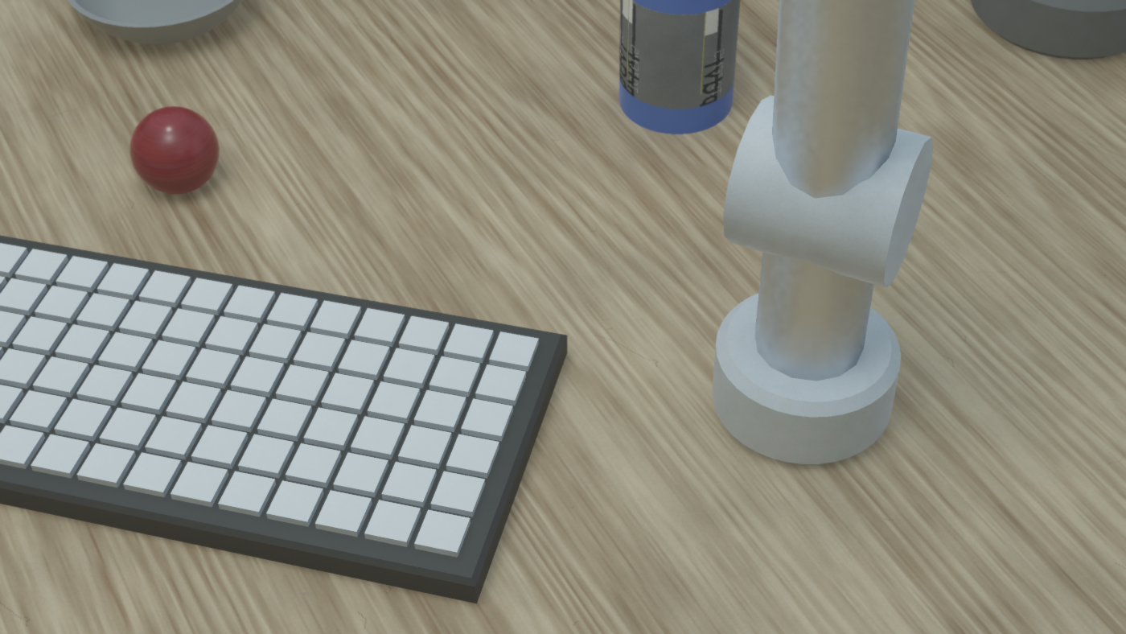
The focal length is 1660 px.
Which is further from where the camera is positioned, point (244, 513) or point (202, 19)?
point (202, 19)

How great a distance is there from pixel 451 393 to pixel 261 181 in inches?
6.98

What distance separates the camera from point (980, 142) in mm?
783

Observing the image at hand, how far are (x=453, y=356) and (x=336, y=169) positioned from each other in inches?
5.95

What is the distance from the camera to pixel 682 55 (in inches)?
29.85

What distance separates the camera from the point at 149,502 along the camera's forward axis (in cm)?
61.5

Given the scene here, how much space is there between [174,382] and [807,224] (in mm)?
259

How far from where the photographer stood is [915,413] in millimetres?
661

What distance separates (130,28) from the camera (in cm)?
81.3

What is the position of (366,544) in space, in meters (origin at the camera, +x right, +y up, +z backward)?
(-0.071, -0.082, -0.600)

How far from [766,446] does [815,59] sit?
0.176 metres

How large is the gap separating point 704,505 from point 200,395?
201 millimetres

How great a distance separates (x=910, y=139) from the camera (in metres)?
0.566

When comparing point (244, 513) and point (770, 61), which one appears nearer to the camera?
point (244, 513)

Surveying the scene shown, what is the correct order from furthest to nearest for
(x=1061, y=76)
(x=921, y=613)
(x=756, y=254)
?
(x=1061, y=76) → (x=756, y=254) → (x=921, y=613)

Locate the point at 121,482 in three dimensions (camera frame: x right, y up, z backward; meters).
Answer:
(-0.166, -0.062, -0.622)

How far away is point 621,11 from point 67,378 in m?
0.300

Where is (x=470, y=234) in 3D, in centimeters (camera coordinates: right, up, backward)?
(-4.1, 3.7, -74.1)

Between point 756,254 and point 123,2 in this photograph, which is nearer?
point 756,254

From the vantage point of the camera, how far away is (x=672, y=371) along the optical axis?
67.9 centimetres

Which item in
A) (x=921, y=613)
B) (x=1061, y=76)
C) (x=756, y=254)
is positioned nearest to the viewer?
(x=921, y=613)

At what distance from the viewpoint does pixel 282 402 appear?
0.646 meters

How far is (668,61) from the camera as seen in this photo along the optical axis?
0.761m
